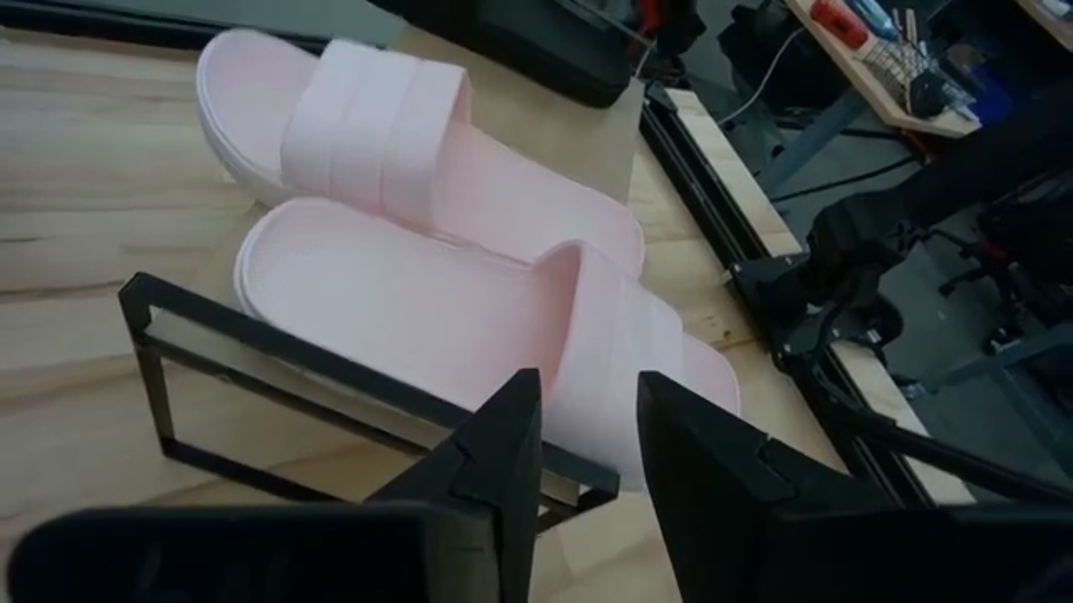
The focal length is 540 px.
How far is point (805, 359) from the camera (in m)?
0.605
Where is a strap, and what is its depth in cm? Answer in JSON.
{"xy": [381, 101], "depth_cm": 24.9}
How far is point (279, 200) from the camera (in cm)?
24.9
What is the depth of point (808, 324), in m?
0.628
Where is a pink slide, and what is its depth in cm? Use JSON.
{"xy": [344, 128], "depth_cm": 24.3}
